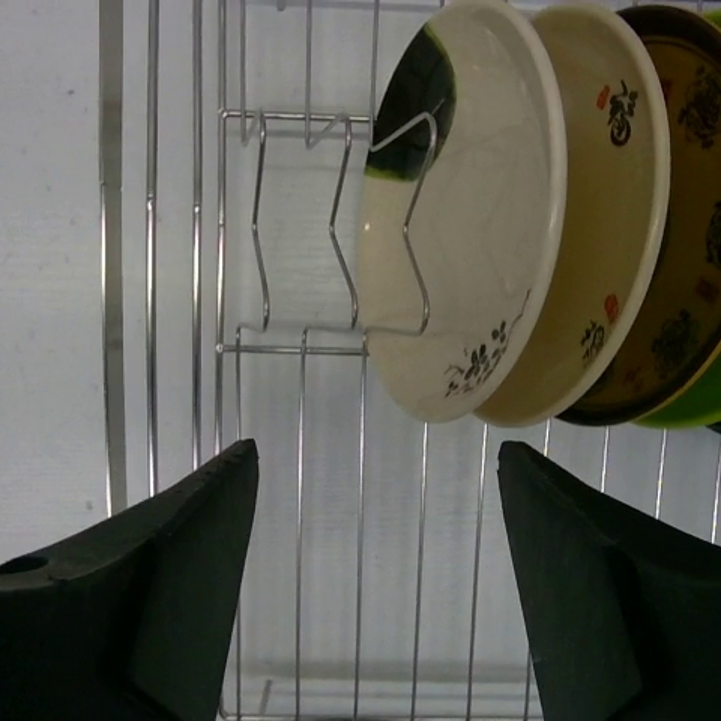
(1) With 12 o'clock as straight ahead, which is closer to the direction of the cream plate @ (476, 68) for a viewer at the camera looking where it looks: 3 o'clock or 9 o'clock?
a) 9 o'clock
b) 3 o'clock
Solution: b) 3 o'clock
(2) To keep a napkin apart from the cream plate @ (476, 68), which side of the photo, right or left, should it be placed on?
a) right
b) left
Solution: b) left
